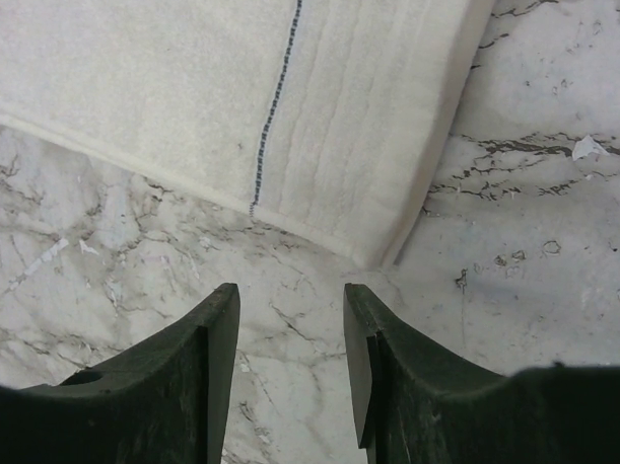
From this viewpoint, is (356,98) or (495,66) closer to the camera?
(495,66)

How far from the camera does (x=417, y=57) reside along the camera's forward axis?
6.65 inches

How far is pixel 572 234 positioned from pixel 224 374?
0.433ft

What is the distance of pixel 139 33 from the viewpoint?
222mm

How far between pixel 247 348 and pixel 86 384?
18.1 centimetres

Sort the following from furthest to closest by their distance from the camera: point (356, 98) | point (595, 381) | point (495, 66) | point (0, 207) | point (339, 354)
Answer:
point (0, 207) > point (339, 354) > point (356, 98) > point (495, 66) > point (595, 381)

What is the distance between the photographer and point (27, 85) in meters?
0.268

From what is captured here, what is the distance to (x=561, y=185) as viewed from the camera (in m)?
0.158

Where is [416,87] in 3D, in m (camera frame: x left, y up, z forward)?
(-0.042, 0.056, 0.172)

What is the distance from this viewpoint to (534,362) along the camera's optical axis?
17.6 cm

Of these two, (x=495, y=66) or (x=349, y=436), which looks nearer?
(x=495, y=66)

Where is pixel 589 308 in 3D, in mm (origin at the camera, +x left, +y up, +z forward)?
(-105, -29, 163)

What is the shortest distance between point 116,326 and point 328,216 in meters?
0.176

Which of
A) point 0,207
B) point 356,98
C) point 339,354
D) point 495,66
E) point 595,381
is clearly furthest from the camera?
point 0,207

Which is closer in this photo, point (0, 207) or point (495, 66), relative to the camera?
point (495, 66)

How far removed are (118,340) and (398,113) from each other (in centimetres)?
23.3

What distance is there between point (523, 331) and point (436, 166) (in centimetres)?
7.5

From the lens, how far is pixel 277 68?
19.5cm

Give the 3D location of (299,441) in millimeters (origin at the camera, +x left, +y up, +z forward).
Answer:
(6, -116, 242)

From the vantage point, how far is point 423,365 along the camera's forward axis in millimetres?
78

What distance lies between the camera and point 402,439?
66 mm

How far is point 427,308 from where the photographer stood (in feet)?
0.626

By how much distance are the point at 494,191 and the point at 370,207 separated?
5.0cm
